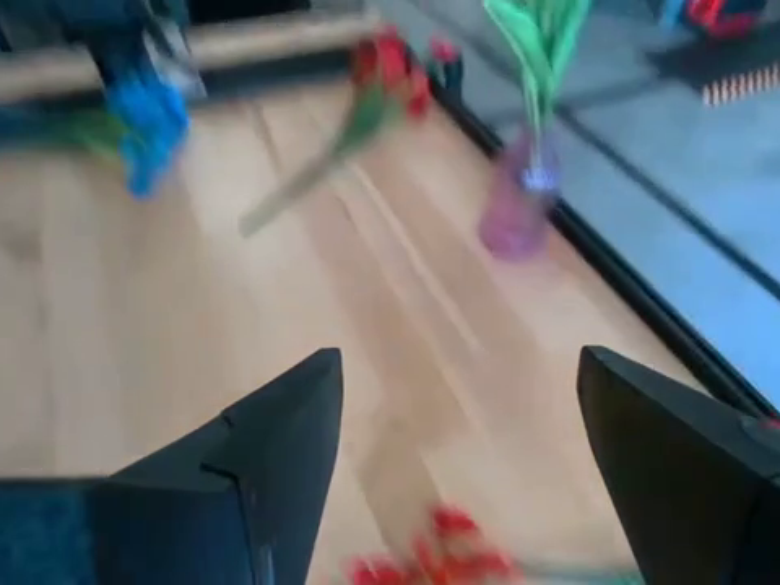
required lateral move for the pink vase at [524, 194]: Right
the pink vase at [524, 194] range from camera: 473 mm
